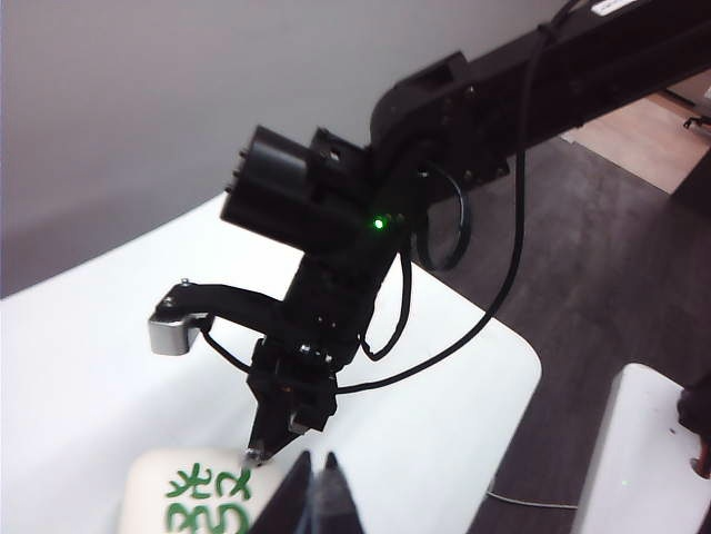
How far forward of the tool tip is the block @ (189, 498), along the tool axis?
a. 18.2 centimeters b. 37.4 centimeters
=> a.
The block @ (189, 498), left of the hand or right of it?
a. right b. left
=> b.
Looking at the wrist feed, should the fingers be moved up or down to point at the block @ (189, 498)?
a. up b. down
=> b.
